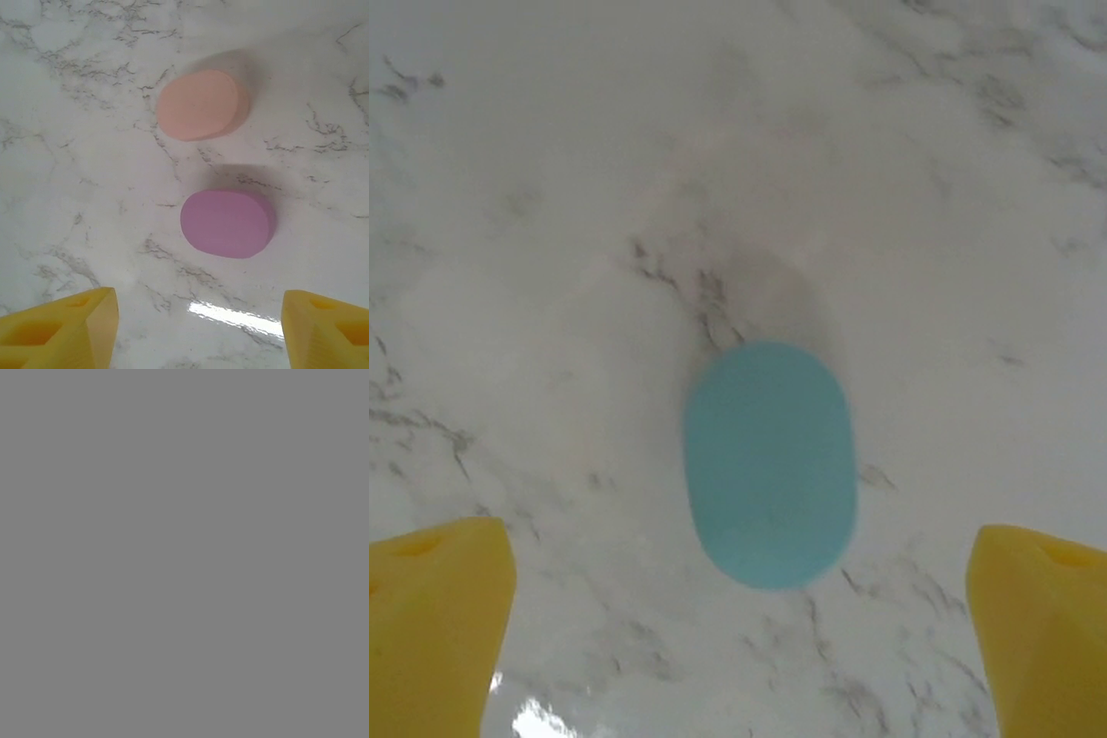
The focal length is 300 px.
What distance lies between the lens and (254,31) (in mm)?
190

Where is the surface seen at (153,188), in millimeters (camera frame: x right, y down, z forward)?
(-24, 3, 239)

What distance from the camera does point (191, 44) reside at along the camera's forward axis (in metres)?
0.214

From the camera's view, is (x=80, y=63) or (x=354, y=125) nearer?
(x=354, y=125)

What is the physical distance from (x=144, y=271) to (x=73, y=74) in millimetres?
188

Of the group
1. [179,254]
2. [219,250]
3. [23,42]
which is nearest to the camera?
[219,250]

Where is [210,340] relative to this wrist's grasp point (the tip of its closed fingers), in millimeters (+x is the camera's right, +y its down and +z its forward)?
(14, 78, 127)

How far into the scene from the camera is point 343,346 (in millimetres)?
58

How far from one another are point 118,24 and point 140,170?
0.395 ft

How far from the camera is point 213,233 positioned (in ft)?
0.611

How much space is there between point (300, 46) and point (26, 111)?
0.276 metres

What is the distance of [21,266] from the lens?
34.5 centimetres

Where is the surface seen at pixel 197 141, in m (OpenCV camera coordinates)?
(0.010, -0.030, 0.216)

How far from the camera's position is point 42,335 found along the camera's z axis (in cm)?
7.4

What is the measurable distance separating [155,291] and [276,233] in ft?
0.369

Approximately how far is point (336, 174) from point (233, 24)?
11.6 centimetres

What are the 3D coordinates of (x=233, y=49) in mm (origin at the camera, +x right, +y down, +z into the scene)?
(32, -89, 198)

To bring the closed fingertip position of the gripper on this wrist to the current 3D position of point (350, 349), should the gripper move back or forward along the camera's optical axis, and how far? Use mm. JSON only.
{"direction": "back", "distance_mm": 36}

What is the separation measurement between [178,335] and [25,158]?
23.9 centimetres

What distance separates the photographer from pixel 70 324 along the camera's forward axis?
6.9 cm

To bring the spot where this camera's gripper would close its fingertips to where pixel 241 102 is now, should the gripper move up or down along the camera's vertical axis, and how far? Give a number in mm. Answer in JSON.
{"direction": "up", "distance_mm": 84}

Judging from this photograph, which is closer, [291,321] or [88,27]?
[291,321]

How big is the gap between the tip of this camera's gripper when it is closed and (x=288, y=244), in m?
0.111

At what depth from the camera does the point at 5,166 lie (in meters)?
0.351

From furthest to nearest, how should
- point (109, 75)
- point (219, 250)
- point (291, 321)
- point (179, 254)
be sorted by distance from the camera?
point (109, 75) → point (179, 254) → point (219, 250) → point (291, 321)

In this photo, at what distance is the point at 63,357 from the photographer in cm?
6.1

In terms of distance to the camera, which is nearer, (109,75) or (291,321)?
(291,321)
